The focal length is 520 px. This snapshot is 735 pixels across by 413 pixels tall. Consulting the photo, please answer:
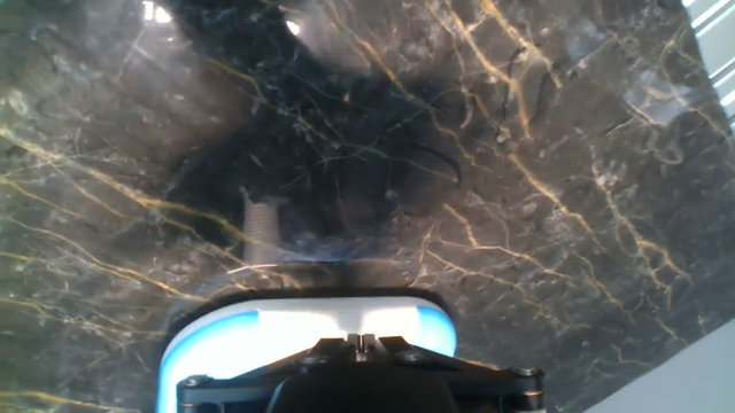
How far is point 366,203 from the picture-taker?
249 mm

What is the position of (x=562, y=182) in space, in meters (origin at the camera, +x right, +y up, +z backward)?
(0.102, 0.010, -0.278)

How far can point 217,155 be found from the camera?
0.21m

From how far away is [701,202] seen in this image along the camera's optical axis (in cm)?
32.8

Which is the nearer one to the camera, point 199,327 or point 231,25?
point 231,25

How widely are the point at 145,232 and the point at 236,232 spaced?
0.124ft

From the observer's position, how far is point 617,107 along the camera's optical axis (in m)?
0.25

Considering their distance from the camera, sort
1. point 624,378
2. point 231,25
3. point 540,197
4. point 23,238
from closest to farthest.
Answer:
point 231,25
point 23,238
point 540,197
point 624,378

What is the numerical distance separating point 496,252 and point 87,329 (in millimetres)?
218

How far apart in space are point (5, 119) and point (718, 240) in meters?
0.42

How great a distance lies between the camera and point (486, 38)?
0.21 meters

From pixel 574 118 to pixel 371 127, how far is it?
10.2cm

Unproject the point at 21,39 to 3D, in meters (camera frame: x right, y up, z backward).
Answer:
(-0.110, 0.051, -0.163)

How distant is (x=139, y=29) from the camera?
171mm

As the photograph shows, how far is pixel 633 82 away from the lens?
246 mm

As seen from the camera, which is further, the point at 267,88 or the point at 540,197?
the point at 540,197

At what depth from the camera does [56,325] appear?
0.800 feet

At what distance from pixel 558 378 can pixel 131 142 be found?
1.275 ft

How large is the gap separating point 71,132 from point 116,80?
27mm

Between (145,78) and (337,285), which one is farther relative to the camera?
(337,285)

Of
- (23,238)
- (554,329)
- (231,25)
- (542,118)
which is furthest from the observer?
(554,329)

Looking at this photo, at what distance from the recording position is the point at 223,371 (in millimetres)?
262

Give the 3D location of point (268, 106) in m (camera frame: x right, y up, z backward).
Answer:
(-0.040, 0.037, -0.202)
